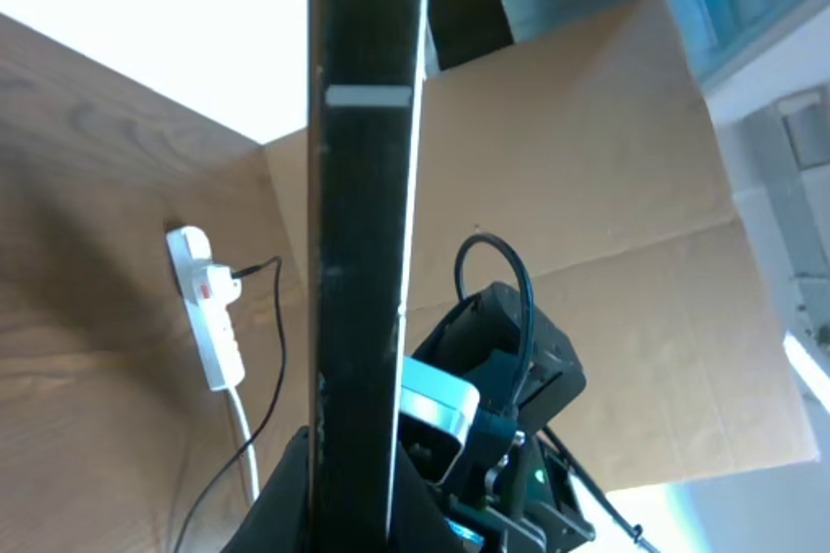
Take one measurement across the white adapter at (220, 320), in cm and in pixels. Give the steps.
Real size ≈ 20.4 cm
Edges: (193, 227), (239, 382)
Size in pixels = √((239 − 193)² + (382 − 227)²) = 162 px
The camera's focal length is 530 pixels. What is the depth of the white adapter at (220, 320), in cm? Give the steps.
Distance from the camera = focal length × real size / size in pixels = 530 × 20.4 / 162 = 66.7 cm
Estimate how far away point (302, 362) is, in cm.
96.6
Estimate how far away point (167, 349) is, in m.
0.591
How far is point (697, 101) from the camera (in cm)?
86.2
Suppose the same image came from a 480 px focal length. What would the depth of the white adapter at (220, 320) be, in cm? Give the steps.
Distance from the camera = focal length × real size / size in pixels = 480 × 20.4 / 162 = 60.4 cm
